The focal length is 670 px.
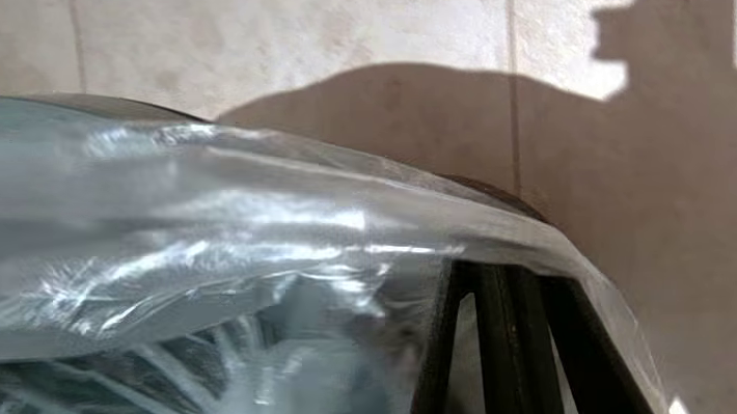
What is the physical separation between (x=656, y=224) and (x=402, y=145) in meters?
0.156

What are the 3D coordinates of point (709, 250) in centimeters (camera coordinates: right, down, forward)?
(18.3, 2.3, 34.1)

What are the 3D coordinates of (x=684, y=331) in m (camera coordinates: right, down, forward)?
(0.176, 0.069, 0.350)

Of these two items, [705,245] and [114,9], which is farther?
[114,9]

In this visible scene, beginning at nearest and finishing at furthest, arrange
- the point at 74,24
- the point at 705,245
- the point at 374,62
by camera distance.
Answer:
the point at 705,245 → the point at 374,62 → the point at 74,24

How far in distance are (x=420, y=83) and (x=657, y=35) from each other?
0.134 metres

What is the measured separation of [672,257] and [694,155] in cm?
5.7

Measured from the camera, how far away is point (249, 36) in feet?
1.486

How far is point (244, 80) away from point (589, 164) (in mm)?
229

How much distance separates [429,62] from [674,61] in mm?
136

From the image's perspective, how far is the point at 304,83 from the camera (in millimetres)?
439

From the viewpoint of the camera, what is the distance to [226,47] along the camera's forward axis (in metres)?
0.461

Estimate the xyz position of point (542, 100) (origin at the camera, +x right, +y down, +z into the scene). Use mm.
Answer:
(97, -59, 371)

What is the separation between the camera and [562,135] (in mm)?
369

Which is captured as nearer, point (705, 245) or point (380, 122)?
point (705, 245)

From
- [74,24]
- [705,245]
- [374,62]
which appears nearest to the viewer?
[705,245]

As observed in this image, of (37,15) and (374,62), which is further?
(37,15)

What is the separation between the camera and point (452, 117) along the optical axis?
39.5 cm

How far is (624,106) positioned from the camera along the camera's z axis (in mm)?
353

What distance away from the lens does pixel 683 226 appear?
0.346 metres

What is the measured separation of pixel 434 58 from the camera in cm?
39.6

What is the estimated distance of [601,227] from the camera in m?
0.365

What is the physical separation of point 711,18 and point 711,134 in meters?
0.058
